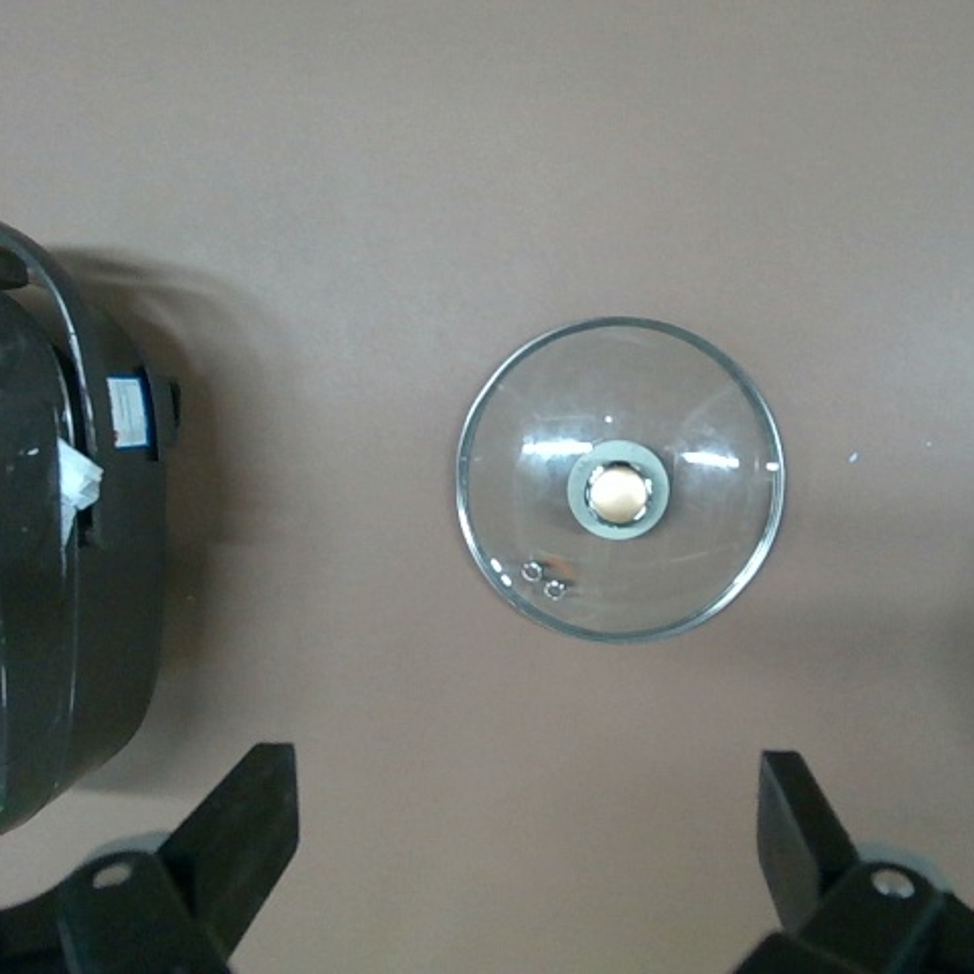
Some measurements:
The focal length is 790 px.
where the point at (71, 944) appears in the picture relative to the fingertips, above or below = below
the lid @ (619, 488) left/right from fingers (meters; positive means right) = 0.04
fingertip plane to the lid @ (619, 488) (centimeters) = 36
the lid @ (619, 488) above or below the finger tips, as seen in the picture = above
